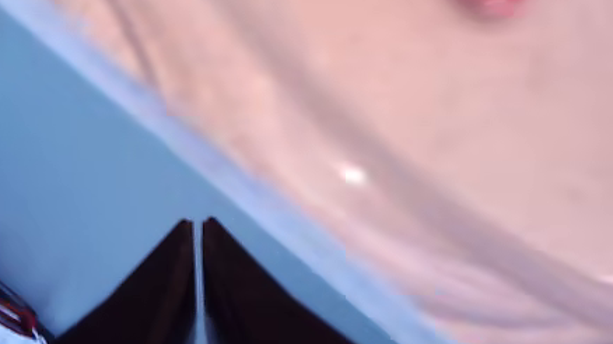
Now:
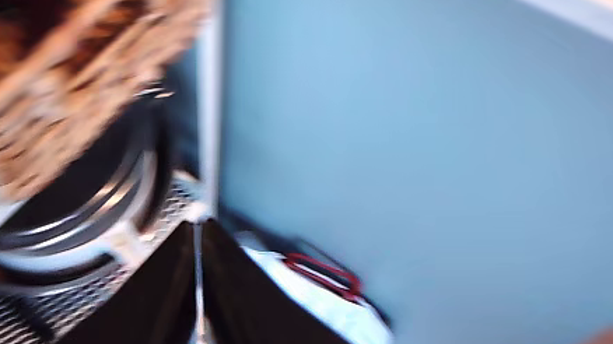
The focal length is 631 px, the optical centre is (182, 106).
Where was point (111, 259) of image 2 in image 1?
out of view
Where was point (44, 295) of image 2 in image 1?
out of view
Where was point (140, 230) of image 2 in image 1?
out of view
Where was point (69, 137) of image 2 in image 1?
out of view
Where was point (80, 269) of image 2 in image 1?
out of view
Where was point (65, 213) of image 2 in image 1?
out of view
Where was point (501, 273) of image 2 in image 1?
out of view
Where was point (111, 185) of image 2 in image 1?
out of view
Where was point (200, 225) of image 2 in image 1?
on the gripper
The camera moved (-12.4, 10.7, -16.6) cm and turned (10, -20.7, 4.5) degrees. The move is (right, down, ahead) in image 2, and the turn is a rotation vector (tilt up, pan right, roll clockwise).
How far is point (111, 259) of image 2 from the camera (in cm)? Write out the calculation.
In image 1: out of view, so can't triangulate
Depth ≈ 57.7 cm
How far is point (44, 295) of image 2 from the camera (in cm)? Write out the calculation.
In image 1: out of view, so can't triangulate
Depth ≈ 61.9 cm
